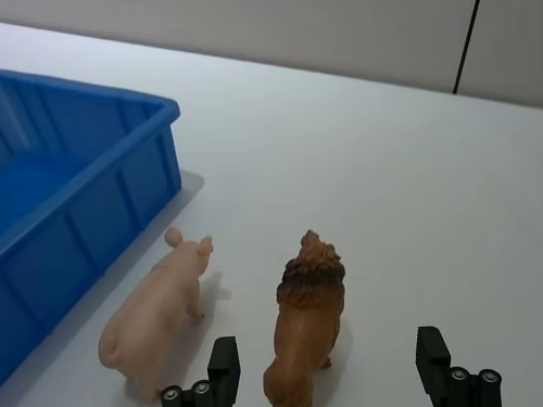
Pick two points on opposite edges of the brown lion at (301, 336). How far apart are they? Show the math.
Real size ≈ 2.9 cm
Opposite edges: (274, 332), (334, 341)
Size in pixels = √((334 − 274)² + (341 − 332)²) = 61 px
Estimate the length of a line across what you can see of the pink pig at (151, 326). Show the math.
Real size ≈ 8.4 cm
Opposite edges: (124, 376), (197, 241)
Size in pixels = √((197 − 124)² + (376 − 241)²) = 153 px
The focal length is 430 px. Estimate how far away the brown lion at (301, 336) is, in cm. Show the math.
Distance from the camera = focal length × real size ÷ size in pixels = 430 × 2.9 ÷ 61 = 20.4 cm
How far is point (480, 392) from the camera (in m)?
0.145
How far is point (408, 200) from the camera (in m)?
0.345
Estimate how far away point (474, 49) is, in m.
0.453
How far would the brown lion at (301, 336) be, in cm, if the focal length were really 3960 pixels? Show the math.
Distance from the camera = focal length × real size ÷ size in pixels = 3960 × 2.9 ÷ 61 = 188.3 cm
